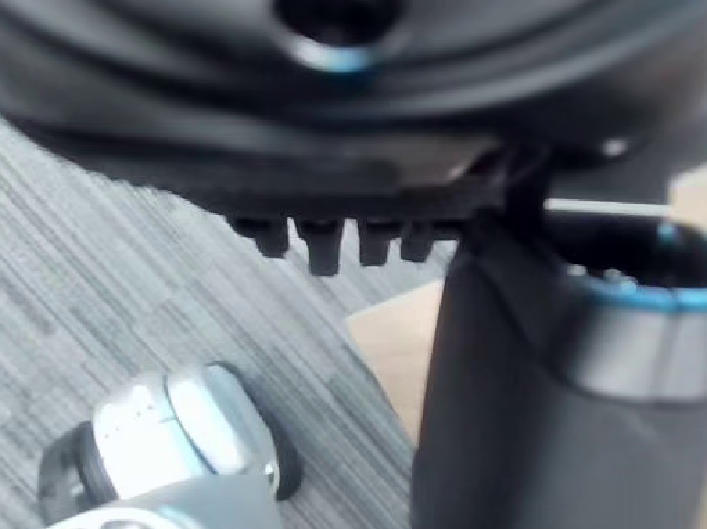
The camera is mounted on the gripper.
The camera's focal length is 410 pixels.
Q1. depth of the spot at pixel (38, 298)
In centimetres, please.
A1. about 48.6 centimetres

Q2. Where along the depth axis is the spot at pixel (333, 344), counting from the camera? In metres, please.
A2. about 0.568 metres

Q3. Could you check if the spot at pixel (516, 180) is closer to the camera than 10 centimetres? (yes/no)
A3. yes

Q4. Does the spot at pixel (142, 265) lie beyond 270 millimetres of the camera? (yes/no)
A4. yes

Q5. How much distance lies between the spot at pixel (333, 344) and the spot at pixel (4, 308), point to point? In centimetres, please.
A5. about 38.3 centimetres

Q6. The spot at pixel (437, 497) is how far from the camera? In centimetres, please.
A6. about 7.0 centimetres

